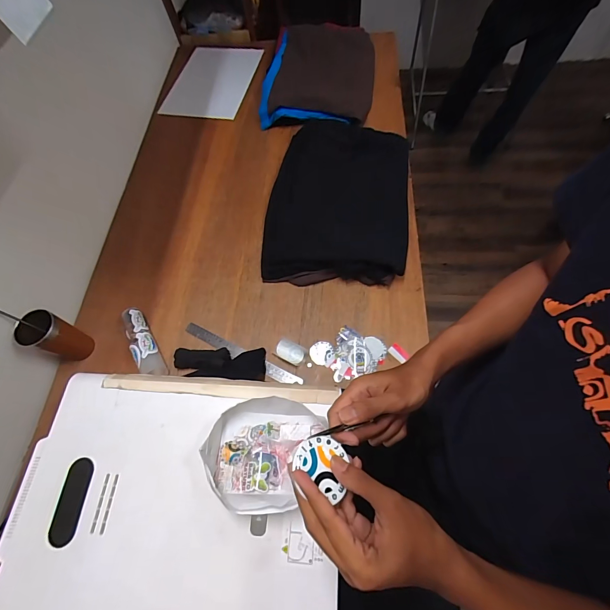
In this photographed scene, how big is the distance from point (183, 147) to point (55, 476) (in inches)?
38.50

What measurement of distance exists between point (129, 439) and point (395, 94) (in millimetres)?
1308

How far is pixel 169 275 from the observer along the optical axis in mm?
889

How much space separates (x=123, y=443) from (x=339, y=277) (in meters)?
0.579

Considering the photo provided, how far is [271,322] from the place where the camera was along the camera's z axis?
81.8 cm

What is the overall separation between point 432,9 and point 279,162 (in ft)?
6.129

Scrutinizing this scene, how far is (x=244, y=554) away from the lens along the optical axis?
468mm

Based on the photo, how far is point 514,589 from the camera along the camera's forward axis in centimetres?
27.2

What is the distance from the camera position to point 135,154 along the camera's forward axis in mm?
1063

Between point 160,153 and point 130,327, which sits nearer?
point 130,327

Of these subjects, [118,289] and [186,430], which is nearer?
[186,430]

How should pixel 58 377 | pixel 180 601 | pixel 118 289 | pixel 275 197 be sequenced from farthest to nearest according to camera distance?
1. pixel 275 197
2. pixel 118 289
3. pixel 58 377
4. pixel 180 601

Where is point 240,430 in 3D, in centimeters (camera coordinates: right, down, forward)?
(-10.7, 20.8, 53.8)

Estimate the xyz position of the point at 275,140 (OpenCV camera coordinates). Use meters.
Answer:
(-0.097, -0.549, 1.100)

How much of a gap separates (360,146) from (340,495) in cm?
97.5

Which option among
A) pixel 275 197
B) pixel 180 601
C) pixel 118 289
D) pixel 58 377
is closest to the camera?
pixel 180 601

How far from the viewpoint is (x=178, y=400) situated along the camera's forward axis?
1.876 ft

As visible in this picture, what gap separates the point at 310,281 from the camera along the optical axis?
2.755ft

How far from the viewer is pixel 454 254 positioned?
1745 millimetres

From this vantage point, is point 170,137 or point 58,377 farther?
point 170,137

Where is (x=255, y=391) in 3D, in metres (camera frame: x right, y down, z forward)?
(-0.087, 0.153, 0.573)

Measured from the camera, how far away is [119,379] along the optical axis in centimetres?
59.7

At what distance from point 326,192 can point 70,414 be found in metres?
0.877
